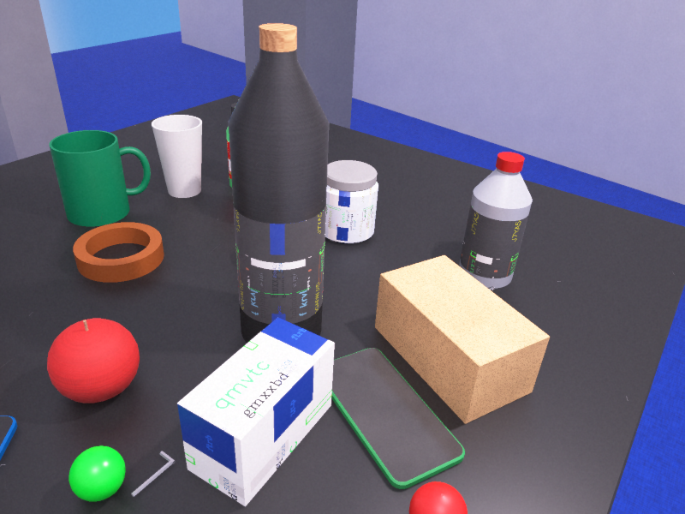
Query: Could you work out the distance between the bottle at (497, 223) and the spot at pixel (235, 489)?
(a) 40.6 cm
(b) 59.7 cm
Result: a
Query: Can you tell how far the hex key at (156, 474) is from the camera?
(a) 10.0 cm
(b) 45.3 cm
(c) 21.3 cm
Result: b
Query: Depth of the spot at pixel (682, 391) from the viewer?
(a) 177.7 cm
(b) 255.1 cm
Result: a
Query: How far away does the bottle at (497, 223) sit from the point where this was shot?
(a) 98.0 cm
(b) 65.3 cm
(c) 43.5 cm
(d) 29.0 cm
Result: b
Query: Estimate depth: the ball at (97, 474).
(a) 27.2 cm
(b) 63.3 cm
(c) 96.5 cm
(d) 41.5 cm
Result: d
